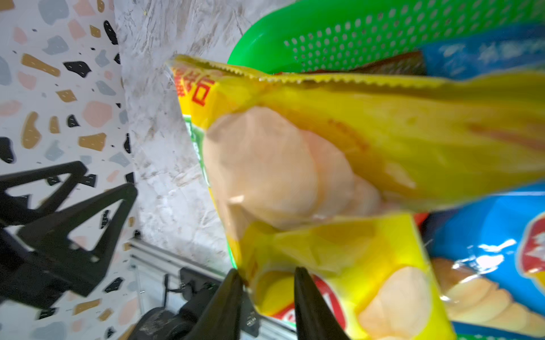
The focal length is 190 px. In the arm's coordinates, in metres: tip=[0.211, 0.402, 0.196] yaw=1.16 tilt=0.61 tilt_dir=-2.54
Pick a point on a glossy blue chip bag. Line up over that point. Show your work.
Glossy blue chip bag: pixel (485, 240)
Going straight down, the gripper lands at: (269, 277)
Offset right in the picture ≈ 0.105 m
Offset up in the picture ≈ 0.005 m
Picture right, in the arm's axes = (cos(yaw), sin(yaw)) = (cos(1.16), sin(1.16)) = (0.399, 0.917)
Picture up, in the arm's axes = (-sin(yaw), cos(yaw)) = (-0.917, 0.399)
Move = offset right * picture right + offset up * picture up = 0.105 * (0.399, 0.917) + 0.005 * (-0.917, 0.399) = (0.037, 0.098) m
Target = tip + move = (0.211, 0.402) + (0.037, 0.098) = (0.248, 0.500) m
Distance to move = sqrt(0.037^2 + 0.098^2) = 0.105 m
Lined up to begin with (within 0.02 m)? 0.105 >= 0.02, so no
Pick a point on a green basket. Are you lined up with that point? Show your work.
Green basket: pixel (318, 34)
Going straight down, the gripper lands at: (269, 277)
Offset right in the picture ≈ -0.011 m (as if seen from straight overhead; perspective puts the point's pixel right of the landing spot)
Offset up in the picture ≈ 0.146 m
Picture right, in the arm's axes = (cos(yaw), sin(yaw)) = (cos(1.16), sin(1.16)) = (0.399, 0.917)
Picture up, in the arm's axes = (-sin(yaw), cos(yaw)) = (-0.917, 0.399)
Move = offset right * picture right + offset up * picture up = -0.011 * (0.399, 0.917) + 0.146 * (-0.917, 0.399) = (-0.138, 0.048) m
Target = tip + move = (0.211, 0.402) + (-0.138, 0.048) = (0.073, 0.450) m
Distance to move = sqrt((-0.138)^2 + 0.048^2) = 0.146 m
Lined up (within 0.02 m)? 0.146 >= 0.02, so no
